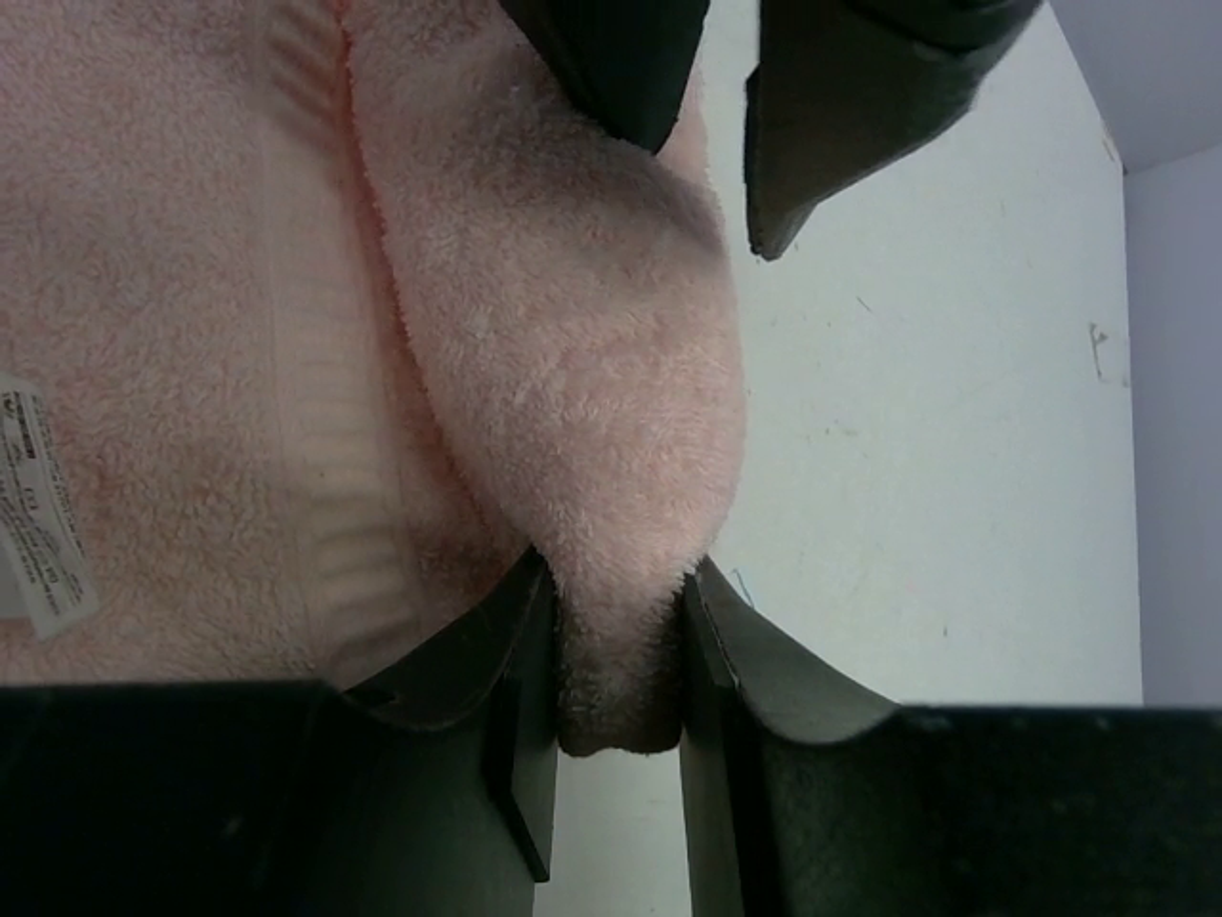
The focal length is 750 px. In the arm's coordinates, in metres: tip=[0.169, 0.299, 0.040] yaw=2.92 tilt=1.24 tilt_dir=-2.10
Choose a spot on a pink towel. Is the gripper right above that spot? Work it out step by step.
Pink towel: pixel (363, 325)
Going straight down, the gripper lands at: (619, 560)
Gap right in the image ≈ -0.047 m
Gap up in the image ≈ 0.044 m
Image right, in the arm's axes = (cos(yaw), sin(yaw)) = (cos(2.92), sin(2.92)) = (-0.976, 0.220)
Image up, in the arm's axes = (-sin(yaw), cos(yaw)) = (-0.220, -0.976)
Move = gap right × image right + gap up × image up = -0.047 × (-0.976, 0.220) + 0.044 × (-0.220, -0.976) = (0.036, -0.053) m
Goal = tip + move = (0.169, 0.299) + (0.036, -0.053) = (0.205, 0.246) m
Distance to move = √(0.036² + (-0.053)²) = 0.064 m
Lined up (within 0.02 m)? 0.064 ≥ 0.02, so no
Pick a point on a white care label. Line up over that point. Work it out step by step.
White care label: pixel (48, 591)
Going straight down, the gripper lands at: (619, 560)
Gap right in the image ≈ -0.088 m
Gap up in the image ≈ -0.010 m
Image right, in the arm's axes = (cos(yaw), sin(yaw)) = (cos(2.92), sin(2.92)) = (-0.976, 0.220)
Image up, in the arm's axes = (-sin(yaw), cos(yaw)) = (-0.220, -0.976)
Move = gap right × image right + gap up × image up = -0.088 × (-0.976, 0.220) + (-0.010) × (-0.220, -0.976) = (0.088, -0.010) m
Goal = tip + move = (0.169, 0.299) + (0.088, -0.010) = (0.257, 0.289) m
Distance to move = √(0.088² + (-0.010)²) = 0.089 m
Already lined up (within 0.02 m)? 0.089 ≥ 0.02, so no
